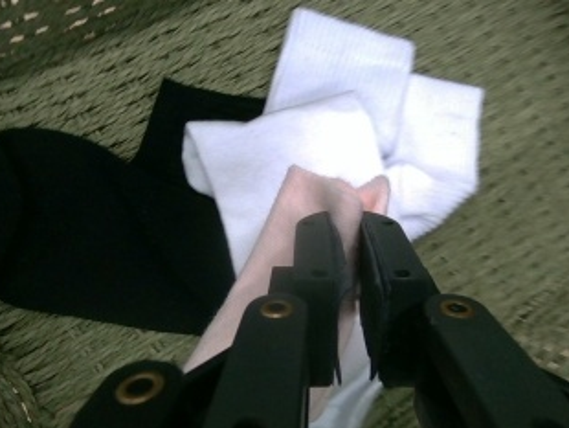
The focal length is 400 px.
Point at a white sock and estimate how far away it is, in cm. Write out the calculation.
Position in the image: (340, 57)
Opposite edges: (277, 61), (400, 99)
Size in pixels = √((400 - 277)² + (99 - 61)²) = 129 px
Real size ≈ 6.8 cm
Distance = focal length × real size / size in pixels = 400 × 6.8 / 129 = 21.1 cm
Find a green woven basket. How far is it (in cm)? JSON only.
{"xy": [568, 245], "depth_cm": 24.2}
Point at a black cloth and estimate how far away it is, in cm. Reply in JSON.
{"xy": [96, 237], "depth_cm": 17.8}
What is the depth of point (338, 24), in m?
0.214
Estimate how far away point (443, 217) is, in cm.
20.7
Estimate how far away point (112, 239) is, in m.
0.180
